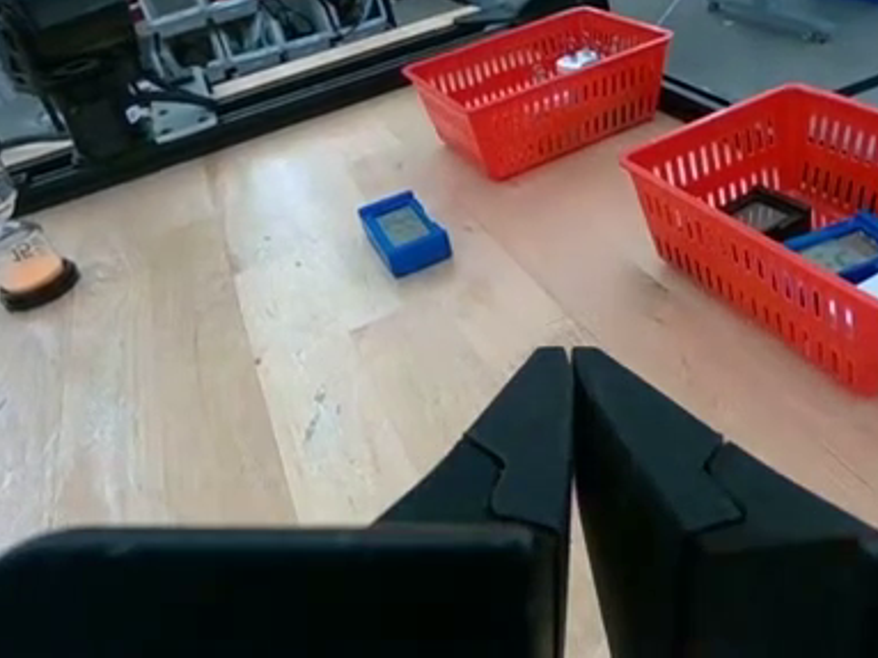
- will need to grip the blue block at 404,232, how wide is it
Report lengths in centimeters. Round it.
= 4
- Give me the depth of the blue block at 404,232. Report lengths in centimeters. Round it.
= 42
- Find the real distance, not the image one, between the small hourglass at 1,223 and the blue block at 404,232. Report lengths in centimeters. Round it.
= 25
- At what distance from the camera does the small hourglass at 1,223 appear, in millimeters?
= 440
